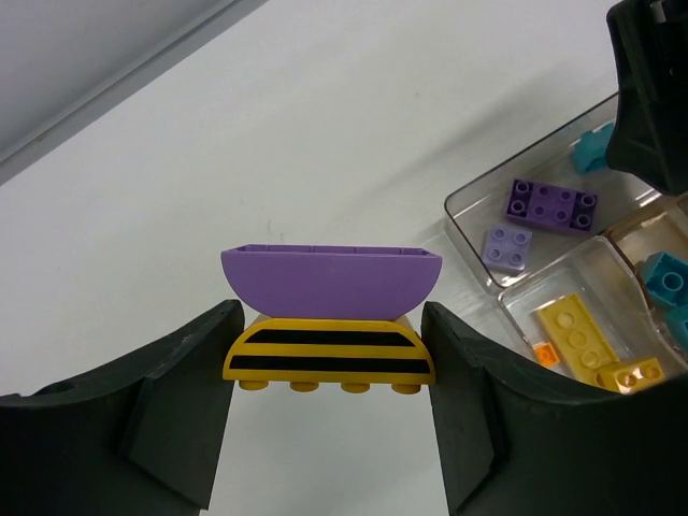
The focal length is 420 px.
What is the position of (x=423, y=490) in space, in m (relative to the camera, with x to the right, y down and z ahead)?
(0.059, 0.176, 0.323)

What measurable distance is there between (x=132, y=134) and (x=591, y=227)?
0.44 metres

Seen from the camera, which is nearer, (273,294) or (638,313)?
(273,294)

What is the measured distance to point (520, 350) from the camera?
324 mm

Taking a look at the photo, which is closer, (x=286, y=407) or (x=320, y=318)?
(x=320, y=318)

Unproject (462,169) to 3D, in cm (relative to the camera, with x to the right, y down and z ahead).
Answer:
(9.9, -8.1, 35.9)

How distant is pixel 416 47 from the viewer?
1.269 feet

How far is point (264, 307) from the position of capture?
4.78 inches

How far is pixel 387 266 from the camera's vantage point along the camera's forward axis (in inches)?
4.65

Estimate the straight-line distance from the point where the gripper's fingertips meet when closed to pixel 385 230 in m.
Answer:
0.22

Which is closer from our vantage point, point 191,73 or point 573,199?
point 573,199

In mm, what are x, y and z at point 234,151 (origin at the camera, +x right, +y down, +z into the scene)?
(-109, -110, 408)

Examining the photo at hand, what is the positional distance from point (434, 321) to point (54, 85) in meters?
0.52

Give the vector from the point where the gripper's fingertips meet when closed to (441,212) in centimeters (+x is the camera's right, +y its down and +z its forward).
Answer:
(8.6, -6.0, 20.8)

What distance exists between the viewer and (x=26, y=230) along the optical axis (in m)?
0.45

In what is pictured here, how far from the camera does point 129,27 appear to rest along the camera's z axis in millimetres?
442

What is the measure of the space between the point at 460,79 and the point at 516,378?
0.36 m

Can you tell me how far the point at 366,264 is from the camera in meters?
0.12

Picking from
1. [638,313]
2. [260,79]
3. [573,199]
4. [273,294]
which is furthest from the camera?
[260,79]

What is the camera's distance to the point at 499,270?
0.33 meters

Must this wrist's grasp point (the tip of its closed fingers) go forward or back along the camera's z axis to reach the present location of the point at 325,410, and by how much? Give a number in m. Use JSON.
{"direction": "forward", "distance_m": 0.200}

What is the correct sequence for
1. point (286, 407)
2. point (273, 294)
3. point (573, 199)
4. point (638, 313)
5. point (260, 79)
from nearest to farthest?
point (273, 294)
point (638, 313)
point (573, 199)
point (286, 407)
point (260, 79)

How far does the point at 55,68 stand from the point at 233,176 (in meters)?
0.24

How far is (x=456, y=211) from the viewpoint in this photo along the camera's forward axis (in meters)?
0.35

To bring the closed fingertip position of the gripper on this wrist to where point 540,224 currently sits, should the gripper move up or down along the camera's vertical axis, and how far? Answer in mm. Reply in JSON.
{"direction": "up", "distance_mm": 47}

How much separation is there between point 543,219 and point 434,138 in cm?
11.7

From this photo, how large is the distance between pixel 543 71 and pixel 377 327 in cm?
34.1
